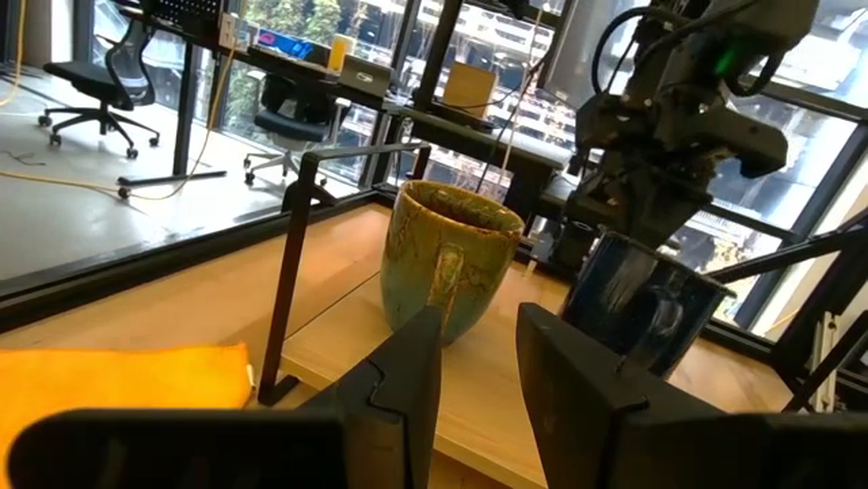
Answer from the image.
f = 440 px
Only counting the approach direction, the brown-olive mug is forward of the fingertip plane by 176 millimetres.
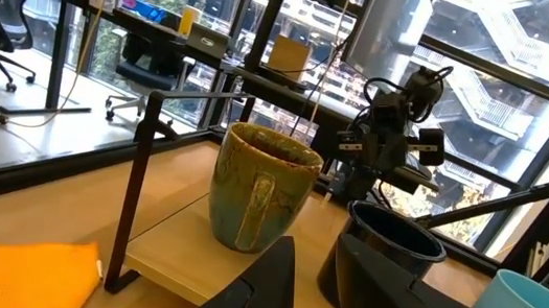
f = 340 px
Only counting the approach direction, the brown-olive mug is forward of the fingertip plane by 179 millimetres.
